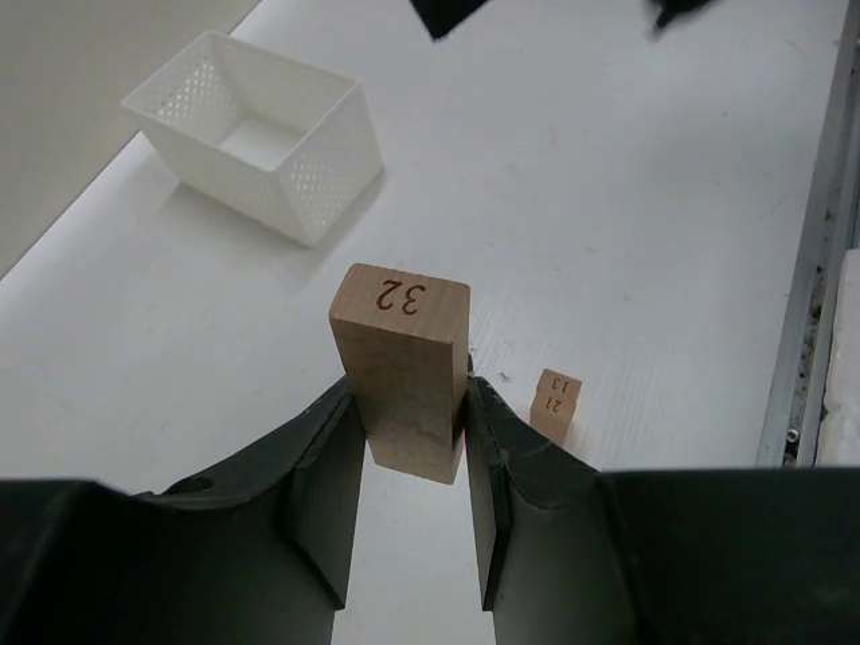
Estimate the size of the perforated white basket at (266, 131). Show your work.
Physical size ≈ 22.8 cm
Edge pixels: (156, 73), (368, 182)
Size in the image = √((368 − 156)² + (182 − 73)²) = 238 px
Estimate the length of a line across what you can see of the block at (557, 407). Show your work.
Physical size ≈ 2.4 cm
Edge pixels: (534, 400), (573, 413)
Size in the image = √((573 − 534)² + (413 − 400)²) = 41 px
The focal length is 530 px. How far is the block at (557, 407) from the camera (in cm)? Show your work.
Distance from the camera = focal length × physical size / size in the image = 530 × 2.4 / 41 = 31.0 cm
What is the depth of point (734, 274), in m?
0.424
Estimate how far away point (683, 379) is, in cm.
38.9
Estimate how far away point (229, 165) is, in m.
0.446
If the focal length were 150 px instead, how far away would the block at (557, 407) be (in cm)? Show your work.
Distance from the camera = focal length × physical size / size in the image = 150 × 2.4 / 41 = 8.8 cm
